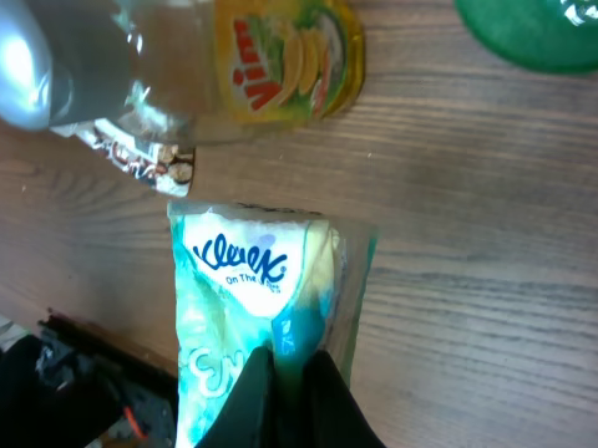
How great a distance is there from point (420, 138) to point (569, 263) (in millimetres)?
94

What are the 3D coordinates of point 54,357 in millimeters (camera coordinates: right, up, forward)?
(-294, -161, 486)

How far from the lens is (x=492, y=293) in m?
0.216

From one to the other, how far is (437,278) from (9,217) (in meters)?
0.515

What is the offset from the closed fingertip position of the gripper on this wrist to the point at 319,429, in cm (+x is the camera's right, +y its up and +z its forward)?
(0.2, 0.3, -3.3)

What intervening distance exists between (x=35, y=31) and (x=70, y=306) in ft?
1.579

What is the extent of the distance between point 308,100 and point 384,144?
64 mm

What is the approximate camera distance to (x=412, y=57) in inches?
7.79

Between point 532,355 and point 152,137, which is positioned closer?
point 152,137

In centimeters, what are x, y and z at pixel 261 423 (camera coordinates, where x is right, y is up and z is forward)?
(-0.6, -3.1, 6.3)

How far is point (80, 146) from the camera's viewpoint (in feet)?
1.216

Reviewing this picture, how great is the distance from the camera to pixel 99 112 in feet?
0.345

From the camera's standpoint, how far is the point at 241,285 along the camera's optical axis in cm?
9.4

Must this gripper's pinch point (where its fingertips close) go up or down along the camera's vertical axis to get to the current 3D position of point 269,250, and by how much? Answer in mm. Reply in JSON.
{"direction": "up", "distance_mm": 28}

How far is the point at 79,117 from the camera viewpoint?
0.333 ft

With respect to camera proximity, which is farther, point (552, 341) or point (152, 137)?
point (552, 341)

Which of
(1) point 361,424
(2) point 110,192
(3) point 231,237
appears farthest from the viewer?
(2) point 110,192

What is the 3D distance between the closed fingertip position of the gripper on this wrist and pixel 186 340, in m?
0.034

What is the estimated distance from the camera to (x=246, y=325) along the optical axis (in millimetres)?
96

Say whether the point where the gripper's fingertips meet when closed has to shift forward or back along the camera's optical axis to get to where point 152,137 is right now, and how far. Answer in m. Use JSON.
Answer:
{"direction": "forward", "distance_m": 0.039}

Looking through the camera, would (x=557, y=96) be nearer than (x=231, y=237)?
No

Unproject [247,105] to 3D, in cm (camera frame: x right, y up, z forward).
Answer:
(-1.8, 4.1, 14.0)

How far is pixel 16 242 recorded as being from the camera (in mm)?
511

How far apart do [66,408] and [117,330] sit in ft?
0.285

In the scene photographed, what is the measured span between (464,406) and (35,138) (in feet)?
1.470

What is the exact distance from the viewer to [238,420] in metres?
0.063

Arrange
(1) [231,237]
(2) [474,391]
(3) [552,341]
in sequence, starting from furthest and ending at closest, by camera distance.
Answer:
(2) [474,391] > (3) [552,341] > (1) [231,237]
